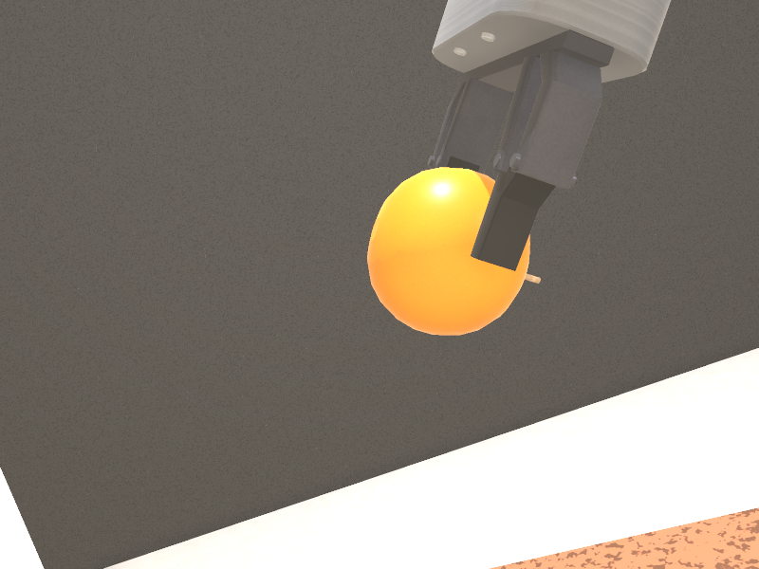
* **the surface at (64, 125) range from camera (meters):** 2.3
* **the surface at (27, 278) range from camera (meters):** 2.4
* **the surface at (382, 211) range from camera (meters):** 0.3
